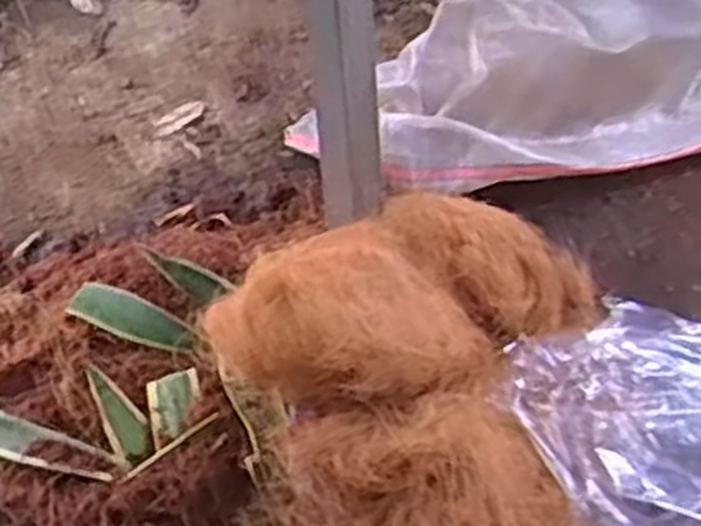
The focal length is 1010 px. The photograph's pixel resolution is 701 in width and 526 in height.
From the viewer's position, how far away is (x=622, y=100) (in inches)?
55.36

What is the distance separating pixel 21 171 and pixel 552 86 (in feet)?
2.373

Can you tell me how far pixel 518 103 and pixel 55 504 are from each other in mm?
772

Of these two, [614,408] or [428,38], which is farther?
[428,38]

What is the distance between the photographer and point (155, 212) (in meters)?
1.279

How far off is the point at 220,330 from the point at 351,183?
22.4 cm

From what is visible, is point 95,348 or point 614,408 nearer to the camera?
point 614,408

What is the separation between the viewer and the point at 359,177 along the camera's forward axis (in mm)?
1040

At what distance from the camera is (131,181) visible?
1330 mm

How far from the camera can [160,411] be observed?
101.3 cm

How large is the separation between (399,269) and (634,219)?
511 mm

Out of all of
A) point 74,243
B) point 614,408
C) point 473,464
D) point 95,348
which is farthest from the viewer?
point 74,243

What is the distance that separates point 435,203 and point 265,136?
1.494 ft

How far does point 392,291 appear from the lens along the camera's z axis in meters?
0.876

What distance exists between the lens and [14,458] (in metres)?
0.994

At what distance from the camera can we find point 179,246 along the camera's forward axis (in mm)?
1169

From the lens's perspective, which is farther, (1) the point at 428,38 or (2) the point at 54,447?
(1) the point at 428,38

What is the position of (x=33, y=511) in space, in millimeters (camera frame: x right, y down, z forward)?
(-294, 230, 935)

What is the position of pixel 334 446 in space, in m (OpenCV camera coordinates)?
(-0.015, 0.154, 0.867)

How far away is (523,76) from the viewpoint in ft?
4.360

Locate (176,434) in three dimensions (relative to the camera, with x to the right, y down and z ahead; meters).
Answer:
(-0.173, 0.169, 1.005)

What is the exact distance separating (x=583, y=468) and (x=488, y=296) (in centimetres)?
17.7

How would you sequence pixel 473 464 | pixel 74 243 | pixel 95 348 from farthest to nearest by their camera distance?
pixel 74 243
pixel 95 348
pixel 473 464
